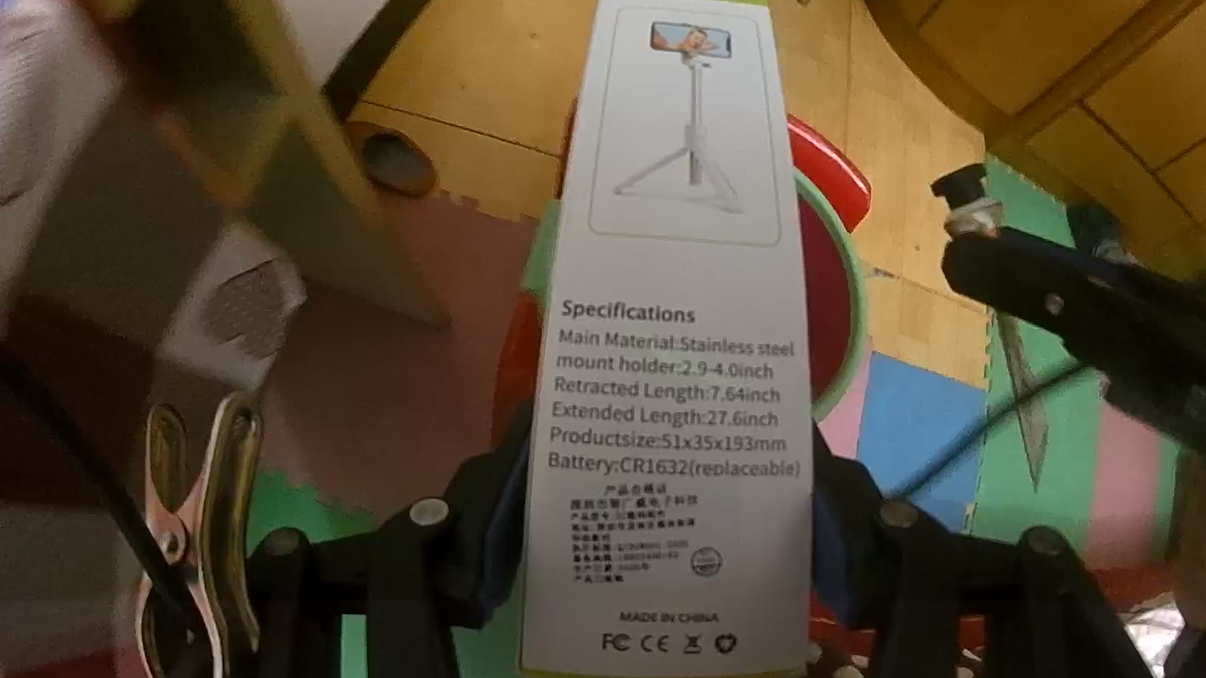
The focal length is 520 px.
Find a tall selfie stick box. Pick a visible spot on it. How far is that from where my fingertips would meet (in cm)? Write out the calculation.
Where the fingertips would meet: at (657, 413), depth: about 13.1 cm
Tall selfie stick box: at (668, 550), depth: about 8.1 cm
Forward = object depth - fingertip depth = 8.1 - 13.1 = -5.0 cm
Right of the fingertips: about 0.2 cm
Down from the fingertips: about 1.2 cm
Straight-line distance = sqrt(forward^2 + right^2 + down^2) = sqrt((-5.0)^2 + 0.2^2 + 1.2^2) = 5.1 cm
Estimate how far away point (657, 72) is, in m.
0.129
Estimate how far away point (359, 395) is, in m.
0.714
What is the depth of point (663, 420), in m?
0.092
